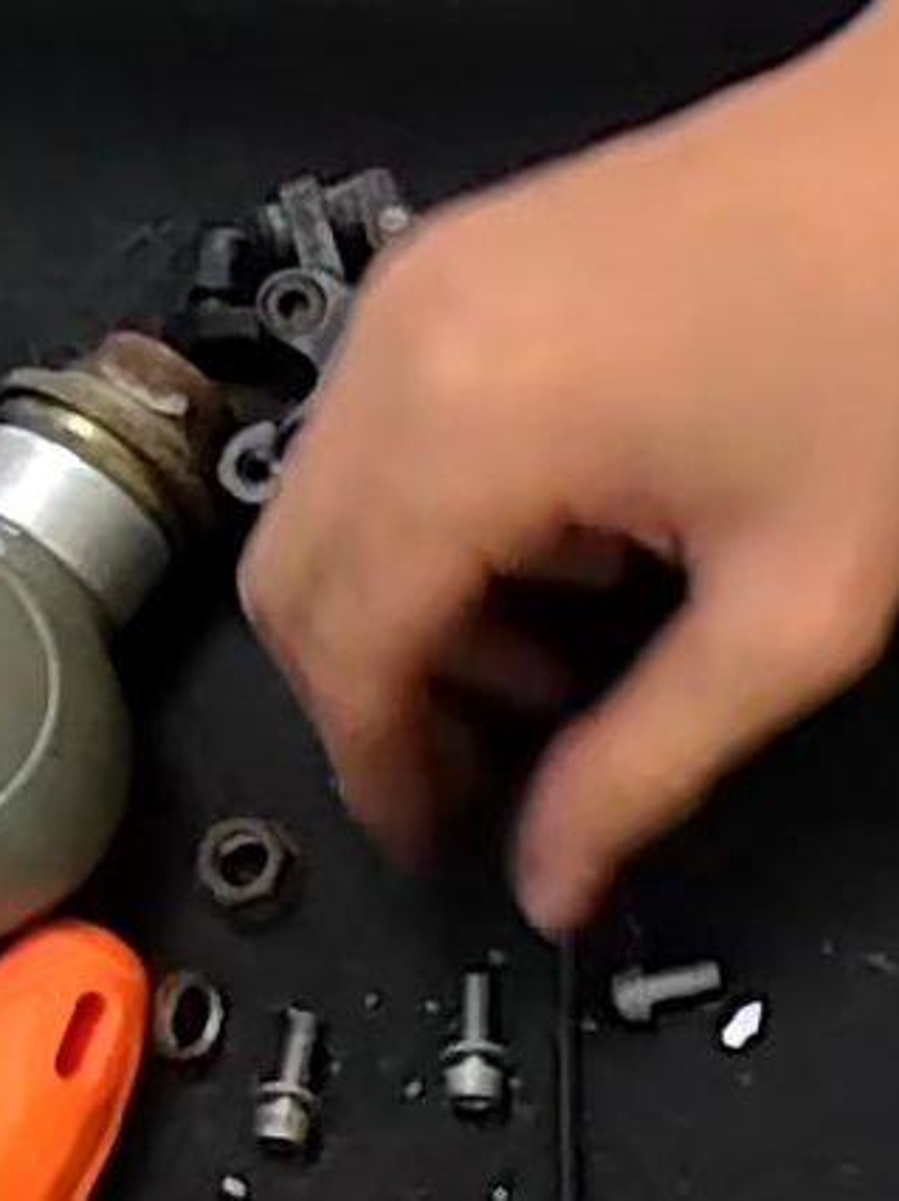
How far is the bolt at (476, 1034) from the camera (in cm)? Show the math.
Opposite edges: (470, 971), (479, 1117)
True size: about 2.4 cm
Size in pixels = sqrt((479 - 470)^2 + (1117 - 971)^2) = 146 px
Focal length: about 1920 px
Distance from the camera = focal length * true size / size in pixels = 1920 * 2.4 / 146 = 31.6 cm
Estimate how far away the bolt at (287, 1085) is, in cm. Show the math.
Opposite edges: (298, 1007), (277, 1153)
True size: about 2.4 cm
Size in pixels = sqrt((298 - 277)^2 + (1153 - 1007)^2) = 148 px
Distance from the camera = focal length * true size / size in pixels = 1920 * 2.4 / 148 = 31.1 cm
